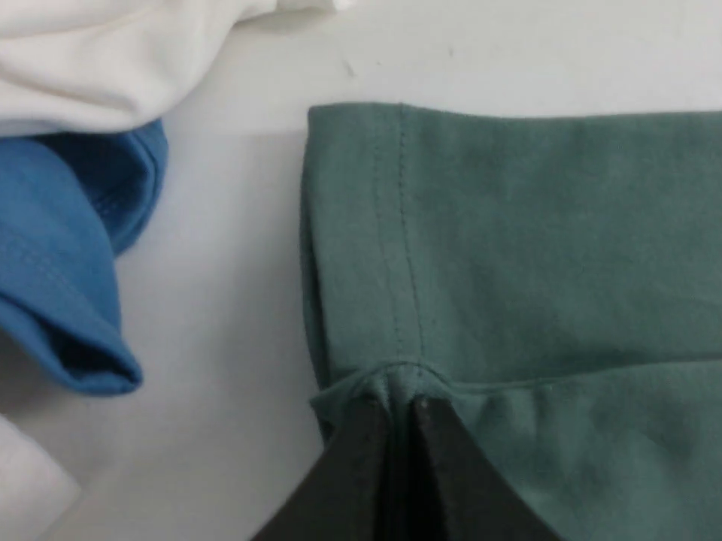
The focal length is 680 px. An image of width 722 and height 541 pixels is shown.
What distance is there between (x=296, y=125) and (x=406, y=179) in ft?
0.10

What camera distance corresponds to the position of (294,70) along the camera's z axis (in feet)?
0.57

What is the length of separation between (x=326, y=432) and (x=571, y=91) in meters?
0.10

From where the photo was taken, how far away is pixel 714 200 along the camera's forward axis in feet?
0.50

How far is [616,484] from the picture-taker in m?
0.13

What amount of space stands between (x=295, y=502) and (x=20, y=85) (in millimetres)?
99

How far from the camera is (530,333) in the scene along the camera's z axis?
144mm

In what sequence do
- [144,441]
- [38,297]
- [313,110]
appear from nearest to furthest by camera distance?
1. [38,297]
2. [144,441]
3. [313,110]

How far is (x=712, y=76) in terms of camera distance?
16.7cm

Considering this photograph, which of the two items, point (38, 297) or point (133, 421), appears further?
point (133, 421)

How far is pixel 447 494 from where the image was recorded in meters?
0.08

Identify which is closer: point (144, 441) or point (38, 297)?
point (38, 297)

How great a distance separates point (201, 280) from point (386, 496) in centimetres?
7.1

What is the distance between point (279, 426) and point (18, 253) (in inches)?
2.32

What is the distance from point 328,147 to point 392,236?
1.07 inches

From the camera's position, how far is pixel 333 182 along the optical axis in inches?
6.17

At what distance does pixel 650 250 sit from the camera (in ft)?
0.49

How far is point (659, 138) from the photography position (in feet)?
0.52

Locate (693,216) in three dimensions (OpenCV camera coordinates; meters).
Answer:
(0.075, -0.012, 0.151)

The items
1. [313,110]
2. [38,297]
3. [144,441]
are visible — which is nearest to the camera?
[38,297]

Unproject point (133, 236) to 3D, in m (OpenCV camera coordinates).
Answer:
(-0.051, -0.008, 0.154)

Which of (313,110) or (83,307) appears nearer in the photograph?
(83,307)

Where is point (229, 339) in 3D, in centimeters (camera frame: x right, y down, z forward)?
(-2.8, 1.5, 14.8)
